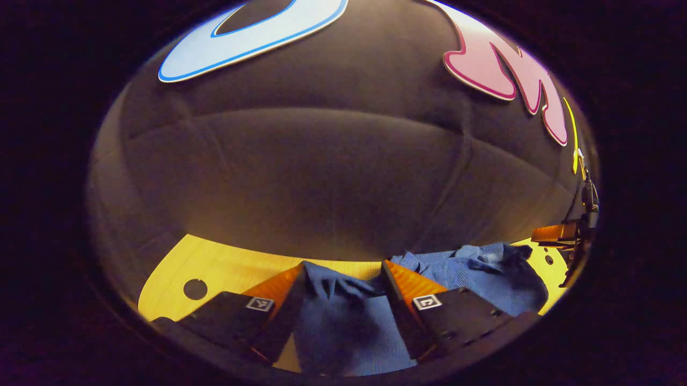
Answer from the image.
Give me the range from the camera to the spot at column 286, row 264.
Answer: 26.5 centimeters
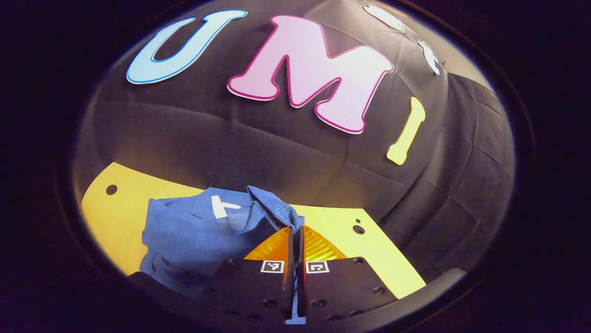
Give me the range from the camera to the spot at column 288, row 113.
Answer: 30.9 centimeters
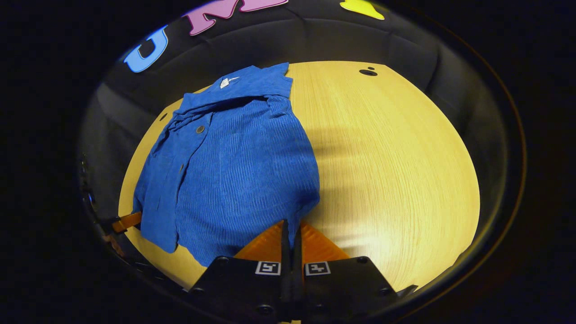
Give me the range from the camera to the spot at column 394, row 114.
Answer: 20.4 centimeters
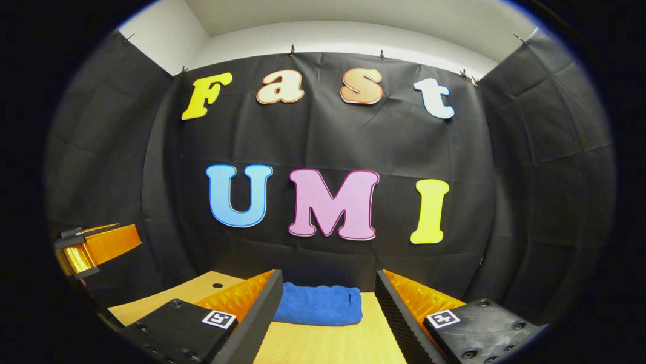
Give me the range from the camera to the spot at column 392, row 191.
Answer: 73.0 centimeters
